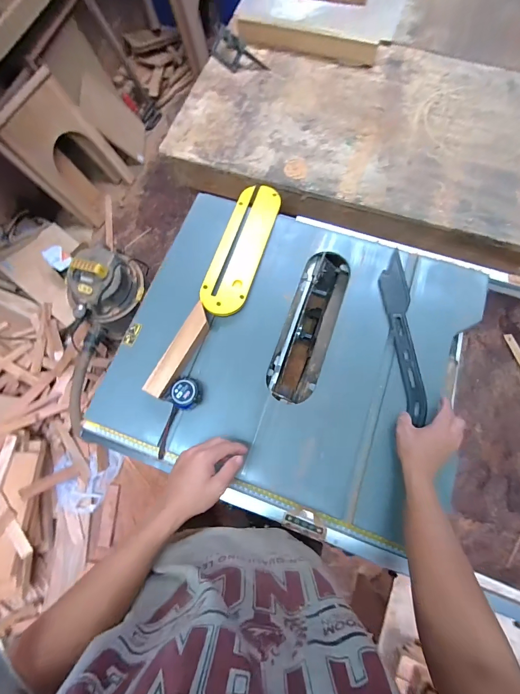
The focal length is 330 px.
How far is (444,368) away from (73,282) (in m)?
1.259

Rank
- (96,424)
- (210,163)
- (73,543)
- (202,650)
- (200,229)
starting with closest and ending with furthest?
(202,650), (96,424), (200,229), (210,163), (73,543)

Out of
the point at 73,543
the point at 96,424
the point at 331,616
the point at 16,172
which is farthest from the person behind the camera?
the point at 16,172

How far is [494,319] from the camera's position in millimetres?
1670

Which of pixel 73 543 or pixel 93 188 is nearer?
pixel 73 543

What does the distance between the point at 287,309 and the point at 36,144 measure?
1.777 m

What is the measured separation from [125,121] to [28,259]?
3.593 feet

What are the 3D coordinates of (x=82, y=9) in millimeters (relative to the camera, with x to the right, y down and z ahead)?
(-1005, -1913, 1853)

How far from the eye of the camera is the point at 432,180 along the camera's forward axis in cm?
82.2

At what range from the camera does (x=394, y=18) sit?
103.2 centimetres

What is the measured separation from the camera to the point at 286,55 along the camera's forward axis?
0.977m

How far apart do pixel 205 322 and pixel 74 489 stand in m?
1.216

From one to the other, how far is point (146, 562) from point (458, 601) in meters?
0.364

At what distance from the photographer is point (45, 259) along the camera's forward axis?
1642mm

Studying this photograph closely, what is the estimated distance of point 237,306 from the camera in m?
0.673

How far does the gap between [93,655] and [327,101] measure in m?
1.190

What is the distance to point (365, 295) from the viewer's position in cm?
69.5

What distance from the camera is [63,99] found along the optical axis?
170.7 centimetres

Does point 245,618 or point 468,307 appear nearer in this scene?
point 245,618

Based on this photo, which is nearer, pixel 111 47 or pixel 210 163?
pixel 210 163

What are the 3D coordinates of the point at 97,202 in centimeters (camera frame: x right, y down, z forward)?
(-95.9, -85.3, 192.9)

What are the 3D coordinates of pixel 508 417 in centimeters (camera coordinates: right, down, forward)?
(114.2, 32.2, 150.0)

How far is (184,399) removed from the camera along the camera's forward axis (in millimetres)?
591
